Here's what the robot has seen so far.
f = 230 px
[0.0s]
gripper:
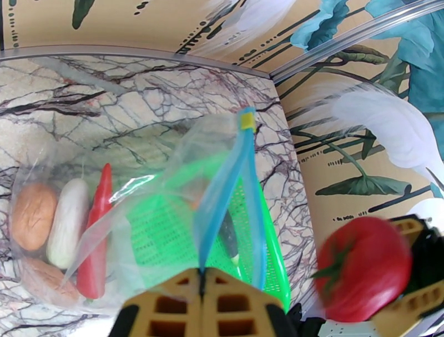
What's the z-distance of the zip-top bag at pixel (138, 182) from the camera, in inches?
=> Approx. 14.6 in.
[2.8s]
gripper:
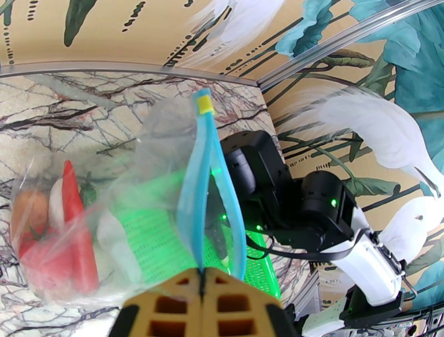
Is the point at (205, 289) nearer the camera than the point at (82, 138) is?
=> Yes.
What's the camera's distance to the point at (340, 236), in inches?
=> Approx. 7.8 in.
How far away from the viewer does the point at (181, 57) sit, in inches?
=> Approx. 20.6 in.
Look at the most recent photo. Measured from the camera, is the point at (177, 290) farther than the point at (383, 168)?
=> No.
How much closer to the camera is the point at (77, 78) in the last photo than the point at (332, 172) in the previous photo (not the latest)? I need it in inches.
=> 12.5 in.
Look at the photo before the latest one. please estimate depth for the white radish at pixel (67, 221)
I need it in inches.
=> Approx. 10.5 in.
